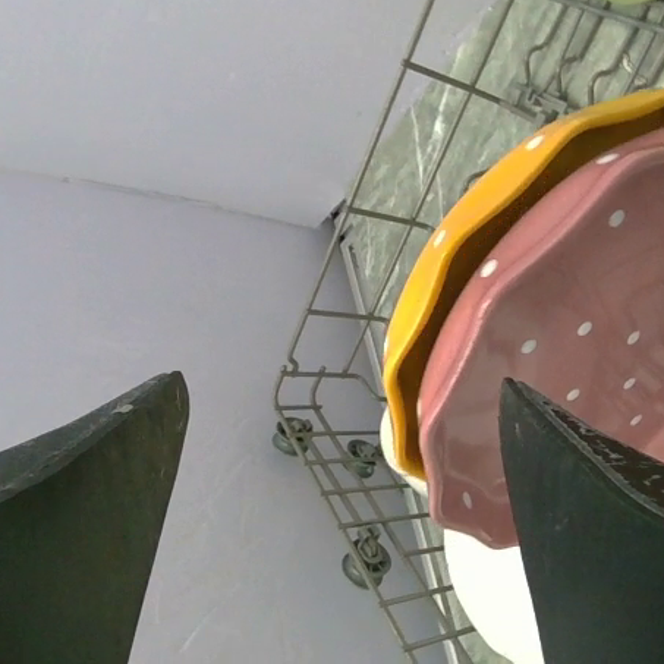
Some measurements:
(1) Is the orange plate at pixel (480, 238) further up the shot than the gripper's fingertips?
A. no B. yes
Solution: B
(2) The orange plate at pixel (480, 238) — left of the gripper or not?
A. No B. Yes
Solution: A
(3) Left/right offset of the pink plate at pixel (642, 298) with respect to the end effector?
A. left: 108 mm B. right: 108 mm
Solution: B
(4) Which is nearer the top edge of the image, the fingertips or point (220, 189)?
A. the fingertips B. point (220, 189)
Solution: B
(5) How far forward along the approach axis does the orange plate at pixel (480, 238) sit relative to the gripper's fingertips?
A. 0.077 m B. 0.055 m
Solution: A
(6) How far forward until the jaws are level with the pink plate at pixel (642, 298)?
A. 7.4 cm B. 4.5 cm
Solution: A
